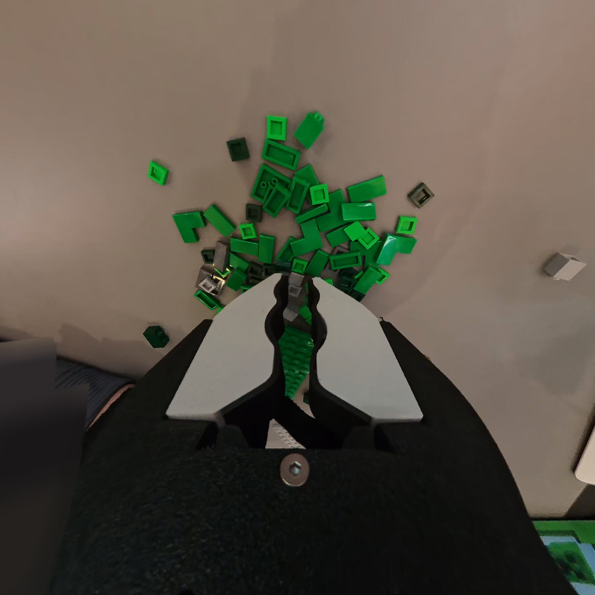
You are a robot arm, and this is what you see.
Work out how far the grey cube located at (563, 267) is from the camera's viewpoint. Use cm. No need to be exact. Its depth is about 12cm.
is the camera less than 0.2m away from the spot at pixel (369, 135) Yes
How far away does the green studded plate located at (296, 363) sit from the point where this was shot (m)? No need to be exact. Close to 0.18m.
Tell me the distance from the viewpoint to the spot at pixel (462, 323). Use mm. Close to 154mm.
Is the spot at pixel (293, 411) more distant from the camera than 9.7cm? Yes
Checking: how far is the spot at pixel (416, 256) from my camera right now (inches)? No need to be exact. Depth: 5in.
